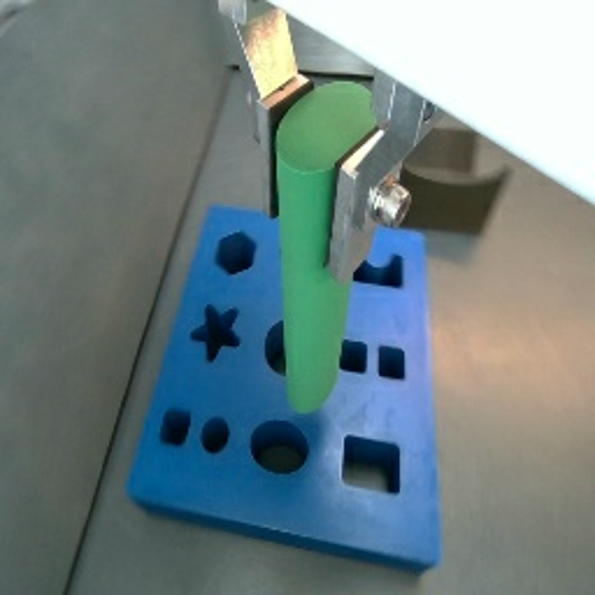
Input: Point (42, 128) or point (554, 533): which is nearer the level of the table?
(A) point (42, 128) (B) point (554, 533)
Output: (B) point (554, 533)
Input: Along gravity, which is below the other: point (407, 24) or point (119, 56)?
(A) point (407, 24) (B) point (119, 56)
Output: (B) point (119, 56)
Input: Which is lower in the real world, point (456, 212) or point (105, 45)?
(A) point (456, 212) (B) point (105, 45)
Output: (A) point (456, 212)
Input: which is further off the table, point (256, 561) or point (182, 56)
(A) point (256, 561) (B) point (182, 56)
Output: (B) point (182, 56)
